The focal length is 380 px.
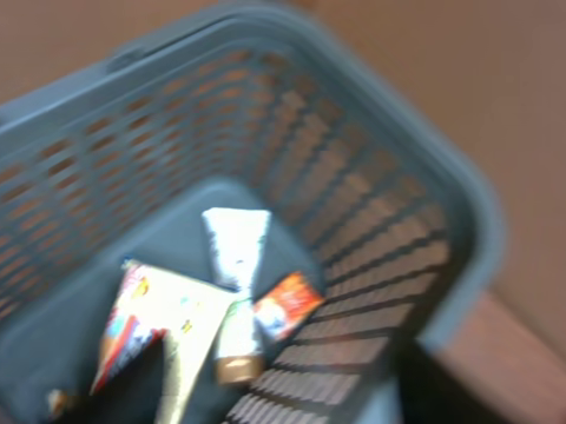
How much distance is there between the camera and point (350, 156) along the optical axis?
0.381m

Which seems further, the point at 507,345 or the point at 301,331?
the point at 507,345

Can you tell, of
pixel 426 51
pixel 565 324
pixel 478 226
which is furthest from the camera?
pixel 565 324

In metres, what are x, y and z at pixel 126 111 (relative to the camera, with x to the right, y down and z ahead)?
(-0.125, -0.081, 0.304)

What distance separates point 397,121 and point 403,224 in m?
0.103

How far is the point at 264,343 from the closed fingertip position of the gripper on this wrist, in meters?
0.377

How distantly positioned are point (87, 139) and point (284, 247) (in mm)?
294

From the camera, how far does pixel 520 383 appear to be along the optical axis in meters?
0.577

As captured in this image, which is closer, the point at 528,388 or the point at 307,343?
the point at 307,343

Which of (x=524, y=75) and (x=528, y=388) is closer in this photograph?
(x=524, y=75)

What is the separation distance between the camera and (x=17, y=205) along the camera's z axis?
0.284 meters

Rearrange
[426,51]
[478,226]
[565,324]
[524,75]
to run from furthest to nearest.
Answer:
[565,324] > [426,51] > [524,75] > [478,226]

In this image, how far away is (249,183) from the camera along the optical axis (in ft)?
1.707

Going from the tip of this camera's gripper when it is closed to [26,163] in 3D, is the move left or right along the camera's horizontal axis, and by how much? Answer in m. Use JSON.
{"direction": "left", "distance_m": 0.176}

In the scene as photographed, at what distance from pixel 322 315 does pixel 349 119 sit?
9.14 inches

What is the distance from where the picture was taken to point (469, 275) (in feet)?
0.913

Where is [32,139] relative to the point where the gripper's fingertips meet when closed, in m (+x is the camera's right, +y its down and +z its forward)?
(-0.165, -0.083, 0.157)

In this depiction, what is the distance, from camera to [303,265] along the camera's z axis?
516 millimetres

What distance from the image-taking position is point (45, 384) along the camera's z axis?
0.383 meters

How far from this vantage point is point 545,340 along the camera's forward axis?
617 millimetres

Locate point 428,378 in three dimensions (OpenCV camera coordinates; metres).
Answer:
(0.027, 0.031, 0.072)

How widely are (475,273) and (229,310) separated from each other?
253 millimetres

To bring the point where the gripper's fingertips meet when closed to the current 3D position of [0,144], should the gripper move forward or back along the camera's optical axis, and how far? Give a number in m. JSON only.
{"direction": "forward", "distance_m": 0.140}

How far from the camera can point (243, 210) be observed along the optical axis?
52.4cm

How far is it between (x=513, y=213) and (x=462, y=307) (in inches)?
12.81

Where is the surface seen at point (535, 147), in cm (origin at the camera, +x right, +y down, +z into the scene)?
(29.6, -7.5, 44.9)

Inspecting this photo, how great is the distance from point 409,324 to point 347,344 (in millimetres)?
72
